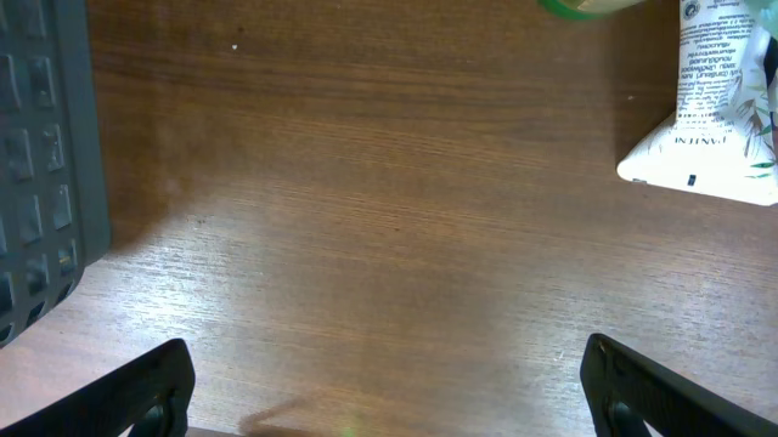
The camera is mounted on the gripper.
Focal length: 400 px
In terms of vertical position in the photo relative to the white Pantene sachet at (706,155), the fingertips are further down.
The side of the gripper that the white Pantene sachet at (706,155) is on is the right.
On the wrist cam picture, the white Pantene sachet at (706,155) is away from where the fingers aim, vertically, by 1.3 cm up.
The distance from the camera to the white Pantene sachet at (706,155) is 20.1 cm.
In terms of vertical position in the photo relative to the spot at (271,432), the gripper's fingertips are further up.
